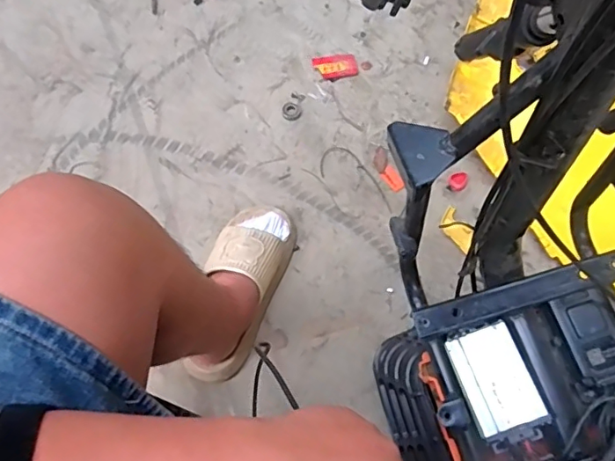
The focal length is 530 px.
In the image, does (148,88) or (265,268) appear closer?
(265,268)

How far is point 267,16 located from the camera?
1.077 m

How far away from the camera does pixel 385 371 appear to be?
677 millimetres

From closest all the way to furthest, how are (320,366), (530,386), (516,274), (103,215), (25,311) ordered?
(25,311)
(103,215)
(530,386)
(516,274)
(320,366)

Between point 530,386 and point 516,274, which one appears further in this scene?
point 516,274

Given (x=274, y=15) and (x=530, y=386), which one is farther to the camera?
(x=274, y=15)

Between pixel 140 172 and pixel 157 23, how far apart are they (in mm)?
346

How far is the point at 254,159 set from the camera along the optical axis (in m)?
0.957

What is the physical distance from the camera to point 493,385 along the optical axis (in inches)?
20.54

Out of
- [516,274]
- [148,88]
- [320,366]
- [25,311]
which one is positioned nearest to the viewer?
[25,311]

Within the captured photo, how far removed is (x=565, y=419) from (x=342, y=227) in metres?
0.469

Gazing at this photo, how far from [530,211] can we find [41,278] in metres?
0.382

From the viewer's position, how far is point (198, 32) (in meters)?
1.077

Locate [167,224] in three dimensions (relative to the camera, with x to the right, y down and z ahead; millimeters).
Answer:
(-236, -10, 911)

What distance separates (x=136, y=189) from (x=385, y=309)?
1.562 feet

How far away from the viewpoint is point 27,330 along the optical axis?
0.323m

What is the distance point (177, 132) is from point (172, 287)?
1.929ft

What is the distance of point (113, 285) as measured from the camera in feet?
1.225

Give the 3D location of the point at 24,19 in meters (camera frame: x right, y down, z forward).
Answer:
(-0.569, -0.425, 1.091)

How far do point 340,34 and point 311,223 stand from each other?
41.6 cm

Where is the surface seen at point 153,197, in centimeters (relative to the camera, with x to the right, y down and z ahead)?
(-26.4, -5.7, 92.6)

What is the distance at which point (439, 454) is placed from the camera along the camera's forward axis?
58.5cm

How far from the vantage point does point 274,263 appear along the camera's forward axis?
834 mm
